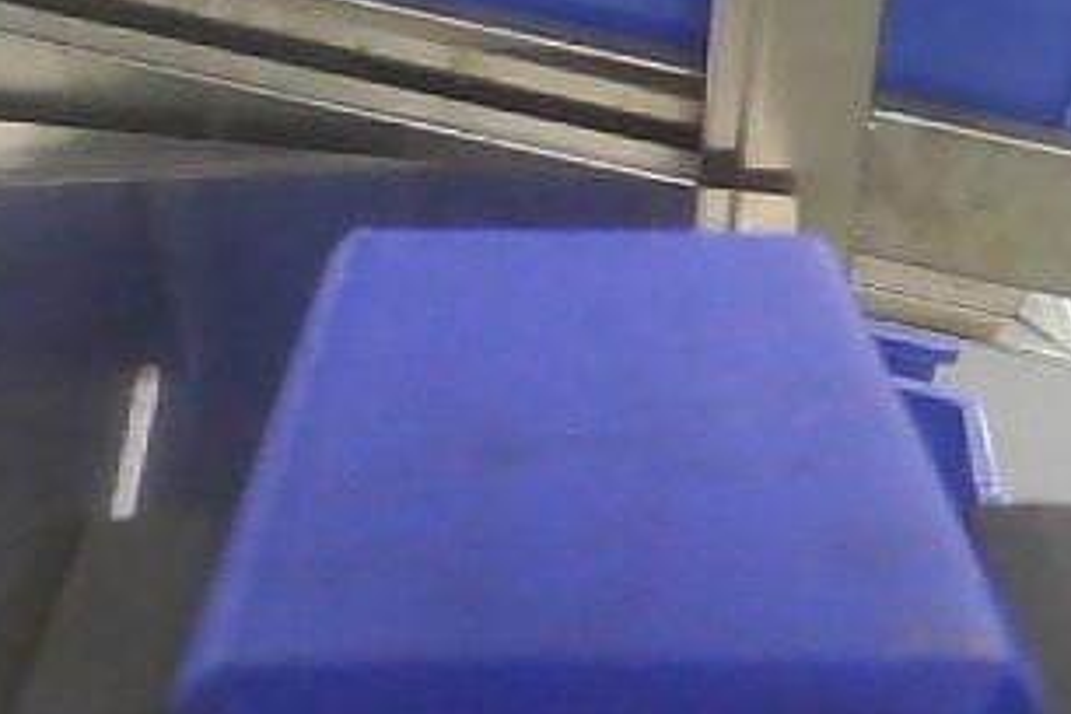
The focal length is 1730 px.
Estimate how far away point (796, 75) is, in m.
0.665
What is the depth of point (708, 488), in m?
0.089
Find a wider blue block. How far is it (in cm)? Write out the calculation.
Location: (607, 705)
Opposite edges: (194, 644), (1013, 644)
Apparent size = 1013 - 194 = 819 px
Actual size ~ 3.7 cm
Distance = focal length * actual size / apparent size = 1730 * 3.7 / 819 = 7.8 cm
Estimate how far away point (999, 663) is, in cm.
7.7
